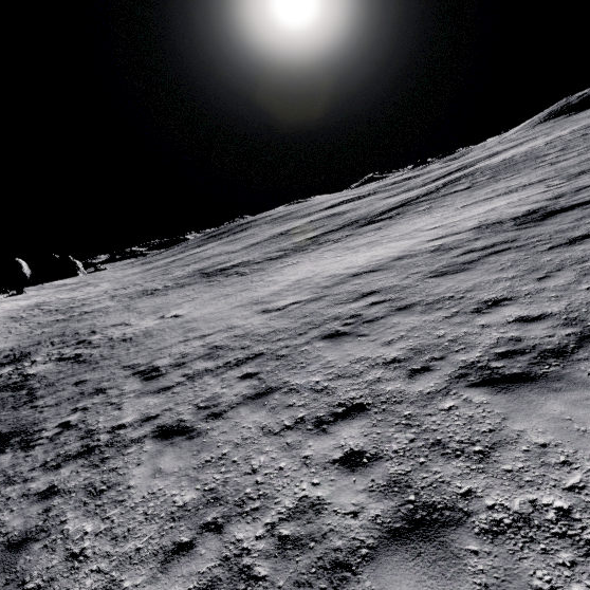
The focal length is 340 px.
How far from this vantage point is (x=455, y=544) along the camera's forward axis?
9.59 feet

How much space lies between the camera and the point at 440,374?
209 inches

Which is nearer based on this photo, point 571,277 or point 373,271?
point 571,277

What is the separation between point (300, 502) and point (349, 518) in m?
0.67

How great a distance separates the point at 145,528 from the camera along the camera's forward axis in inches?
178

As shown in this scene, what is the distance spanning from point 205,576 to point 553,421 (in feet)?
13.5

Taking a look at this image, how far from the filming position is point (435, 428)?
4.27 m

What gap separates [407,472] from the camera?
12.5 ft

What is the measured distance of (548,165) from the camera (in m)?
20.0

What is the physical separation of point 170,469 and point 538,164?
2634cm

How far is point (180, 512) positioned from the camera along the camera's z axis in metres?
4.55

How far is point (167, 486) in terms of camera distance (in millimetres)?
5152

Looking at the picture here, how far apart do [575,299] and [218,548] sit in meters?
6.87

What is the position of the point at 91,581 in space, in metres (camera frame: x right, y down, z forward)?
(-2.38, 3.35, 4.04)

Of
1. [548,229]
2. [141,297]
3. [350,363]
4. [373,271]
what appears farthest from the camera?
[141,297]

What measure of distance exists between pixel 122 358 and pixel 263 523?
11.7 metres

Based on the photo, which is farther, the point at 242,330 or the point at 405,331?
the point at 242,330

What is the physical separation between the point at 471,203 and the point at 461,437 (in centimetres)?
1914

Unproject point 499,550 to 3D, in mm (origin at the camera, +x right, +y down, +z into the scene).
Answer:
(1700, 2120, 2751)

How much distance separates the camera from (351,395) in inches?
222

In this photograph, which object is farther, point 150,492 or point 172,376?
point 172,376

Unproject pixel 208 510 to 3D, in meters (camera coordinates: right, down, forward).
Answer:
(-1.10, 2.77, 4.39)

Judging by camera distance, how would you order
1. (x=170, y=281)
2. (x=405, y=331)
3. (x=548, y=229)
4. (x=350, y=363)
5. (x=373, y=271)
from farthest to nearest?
(x=170, y=281) → (x=373, y=271) → (x=548, y=229) → (x=405, y=331) → (x=350, y=363)
